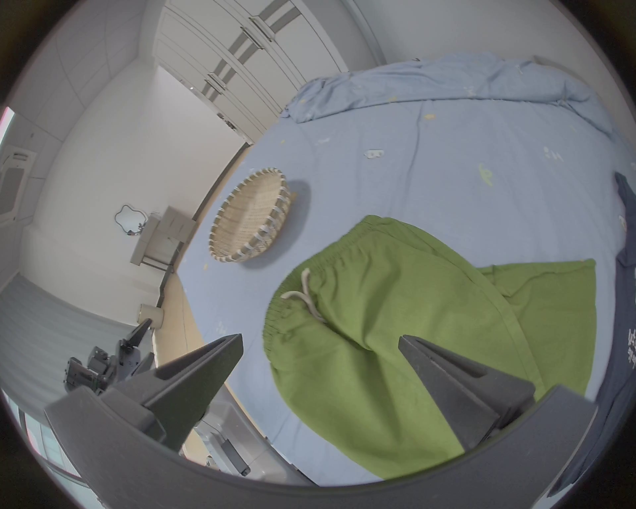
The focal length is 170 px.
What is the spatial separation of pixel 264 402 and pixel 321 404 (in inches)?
6.45

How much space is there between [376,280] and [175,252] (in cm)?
341.3

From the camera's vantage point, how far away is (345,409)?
0.172 metres

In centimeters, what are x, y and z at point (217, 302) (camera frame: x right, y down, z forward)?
(-30.2, 14.4, 46.4)

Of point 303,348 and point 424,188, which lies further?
point 424,188

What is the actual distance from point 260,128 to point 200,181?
1.695 metres

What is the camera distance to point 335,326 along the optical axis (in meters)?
0.218

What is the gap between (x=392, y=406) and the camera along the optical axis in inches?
6.35

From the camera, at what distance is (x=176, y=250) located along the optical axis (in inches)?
97.61

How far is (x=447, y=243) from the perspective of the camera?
0.690 ft

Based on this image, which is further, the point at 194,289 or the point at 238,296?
the point at 194,289

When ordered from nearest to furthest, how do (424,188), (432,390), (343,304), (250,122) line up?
(432,390) → (343,304) → (424,188) → (250,122)

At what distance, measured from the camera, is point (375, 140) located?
1.218ft

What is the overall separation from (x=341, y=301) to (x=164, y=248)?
10.988 feet

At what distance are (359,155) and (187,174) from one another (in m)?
3.183

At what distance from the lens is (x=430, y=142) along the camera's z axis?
281 mm

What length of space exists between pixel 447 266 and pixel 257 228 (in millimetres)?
451

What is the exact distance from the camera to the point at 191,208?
101.46 inches

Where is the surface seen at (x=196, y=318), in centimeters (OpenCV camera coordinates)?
(-41.3, 21.9, 49.3)

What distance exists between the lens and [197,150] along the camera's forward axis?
2228 mm

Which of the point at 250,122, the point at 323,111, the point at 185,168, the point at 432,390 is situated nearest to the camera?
the point at 432,390

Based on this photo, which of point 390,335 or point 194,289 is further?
point 194,289

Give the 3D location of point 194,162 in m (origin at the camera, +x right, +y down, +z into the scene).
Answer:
(-2.067, -1.550, 2.288)
